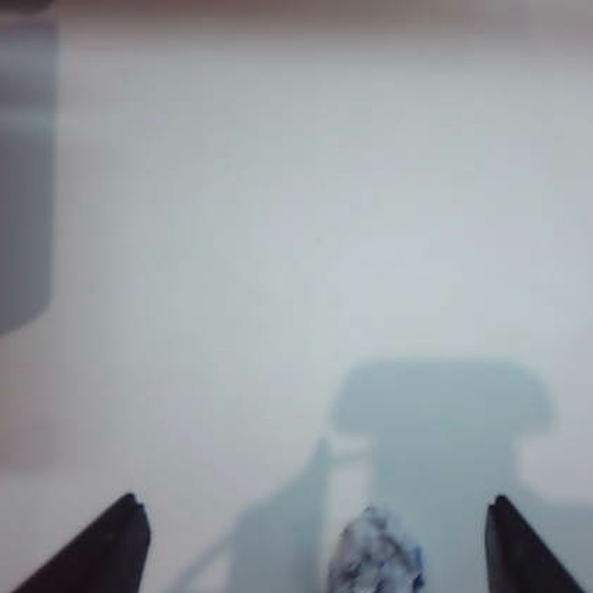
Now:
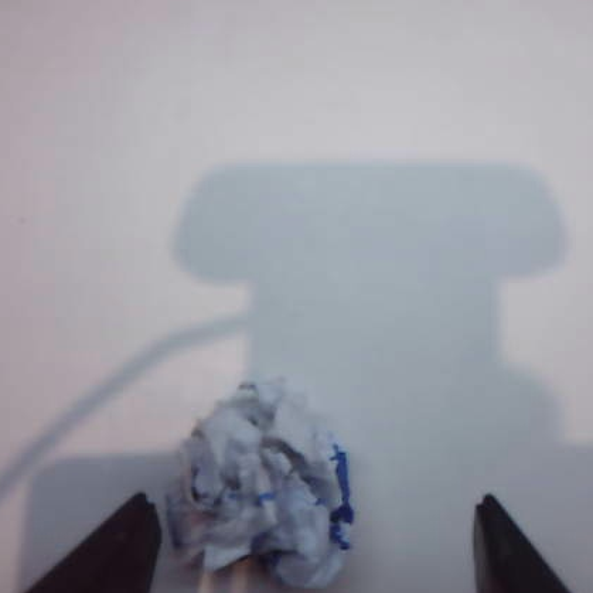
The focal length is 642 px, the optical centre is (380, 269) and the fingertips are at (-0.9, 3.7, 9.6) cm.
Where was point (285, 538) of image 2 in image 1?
[390, 590]
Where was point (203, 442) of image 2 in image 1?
[350, 534]
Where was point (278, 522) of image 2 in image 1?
[388, 579]
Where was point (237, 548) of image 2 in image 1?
[369, 589]
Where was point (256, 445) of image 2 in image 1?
[378, 538]
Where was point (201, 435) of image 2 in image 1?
[349, 531]
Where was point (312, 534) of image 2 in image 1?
[403, 588]
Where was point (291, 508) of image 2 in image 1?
[394, 574]
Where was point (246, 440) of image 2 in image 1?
[373, 535]
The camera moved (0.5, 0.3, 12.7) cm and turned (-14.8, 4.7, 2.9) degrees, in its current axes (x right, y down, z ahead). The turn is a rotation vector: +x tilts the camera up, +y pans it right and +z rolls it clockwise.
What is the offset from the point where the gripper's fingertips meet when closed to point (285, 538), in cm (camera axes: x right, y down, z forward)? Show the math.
Same point in image 1: (390, 590)
Lens distortion: small
Corrected for the turn = (390, 590) rotated by (14.8, -4.7, -2.9) degrees = (349, 403)
Disparity in y = 403 - 538 = -135 px
Pixels from centre = 403 - 269 = 134 px
Depth = (focal length * move down - pixels from centre * move ahead) / disparity = (642 * 0.3 - 134 * 12.7) / (-135) = (192.6 - 1701.8) / (-135) = -1509.2 / (-135) = 11.2 cm
Right of the camera = (x - centre x) * depth / focal length = (285 - 380) * 11.2 / 642 = -1.7 cm
Down from the camera = (y - centre y) * depth / focal length = (538 - 269) * 11.2 / 642 = 4.7 cm
Offset = (right, down, depth) - fingertips = (-1.7, 4.7, 11.2) - (-0.9, 3.7, 9.6) = (-0.8, 1.0, 1.6) cm
Would closing now pinch that exact spot? maybe
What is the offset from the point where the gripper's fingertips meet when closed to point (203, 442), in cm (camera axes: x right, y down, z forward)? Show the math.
Same point in image 1: (350, 534)
Lens distortion: small
Corrected for the turn = (350, 534) rotated by (14.8, -4.7, -2.9) degrees = (309, 358)
Disparity in x = 309 - 203 = 106 px
Pixels from centre = 309 - 380 = -71 px
Depth = (focal length * move right - pixels from centre * move ahead) / disparity = (642 * 0.5 - (-71) * 12.7) / 106 = (321 - (-901.7)) / 106 = 1222.7 / 106 = 11.5 cm
Right of the camera = (x - centre x) * depth / focal length = (203 - 380) * 11.5 / 642 = -3.2 cm
Down from the camera = (y - centre y) * depth / focal length = (442 - 269) * 11.5 / 642 = 3.1 cm
Offset = (right, down, depth) - fingertips = (-3.2, 3.1, 11.5) - (-0.9, 3.7, 9.6) = (-2.3, -0.6, 1.9) cm
Would closing now pinch that exact spot? no
